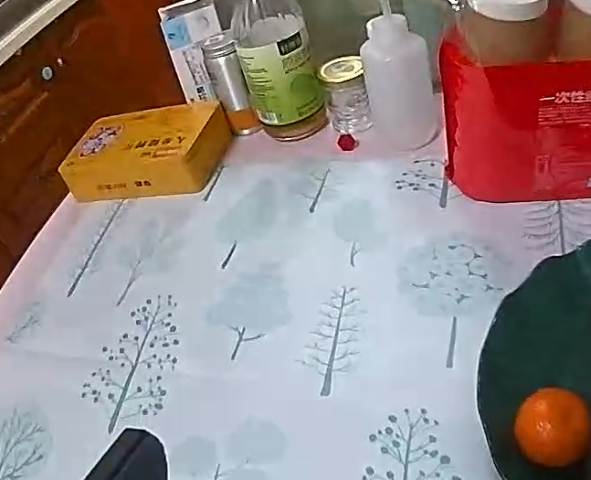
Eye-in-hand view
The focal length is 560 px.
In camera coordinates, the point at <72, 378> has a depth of 0.44 meters.
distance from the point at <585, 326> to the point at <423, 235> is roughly 0.15 meters
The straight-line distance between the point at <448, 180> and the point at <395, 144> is 0.07 meters.
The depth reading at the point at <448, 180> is 0.48 meters.
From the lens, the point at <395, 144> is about 0.53 meters away.
